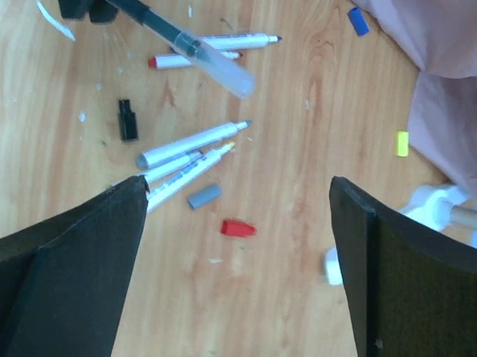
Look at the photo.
Q: With the gripper not moving, is it right or left that the grey cap at <209, 193> must go in the image to align with it?
A: Right.
Q: Horizontal position check: is the white pen at <153, 157> right or left of the red cap at <235, 229> in the image?
A: Left.
Q: Relative to the photo, should the white pen at <153, 157> be pushed down or up so it arrives at the red cap at <235, 229>?
A: Down.
